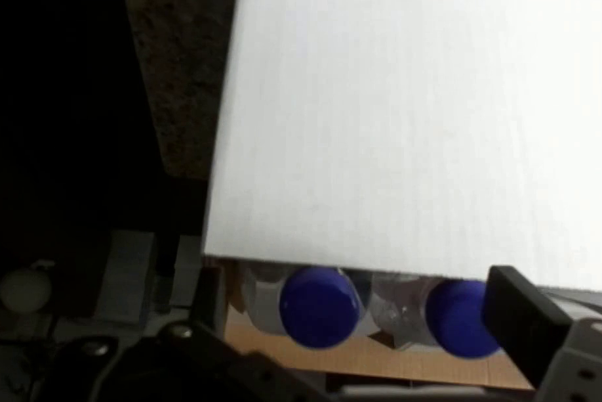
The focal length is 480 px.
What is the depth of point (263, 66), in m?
0.23
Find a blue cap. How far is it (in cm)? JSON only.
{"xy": [319, 297], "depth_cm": 18.3}
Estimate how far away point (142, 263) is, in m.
3.26
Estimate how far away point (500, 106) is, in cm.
23.0
